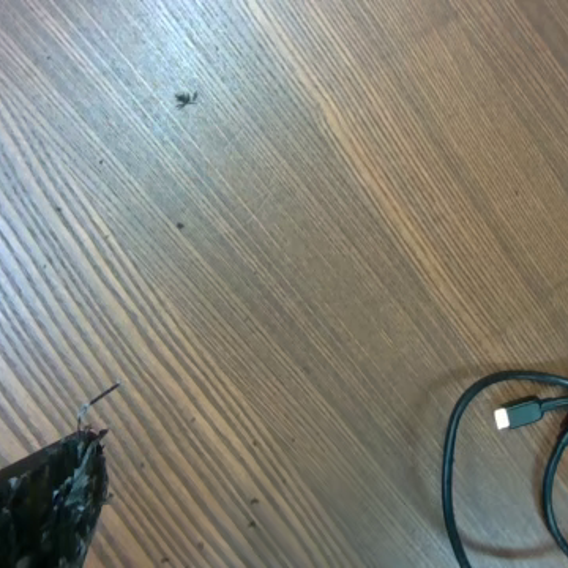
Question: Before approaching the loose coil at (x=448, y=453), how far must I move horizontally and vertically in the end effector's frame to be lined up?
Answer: 5.5 cm to the right; 14.8 cm down

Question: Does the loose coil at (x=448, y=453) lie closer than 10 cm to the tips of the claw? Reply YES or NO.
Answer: NO

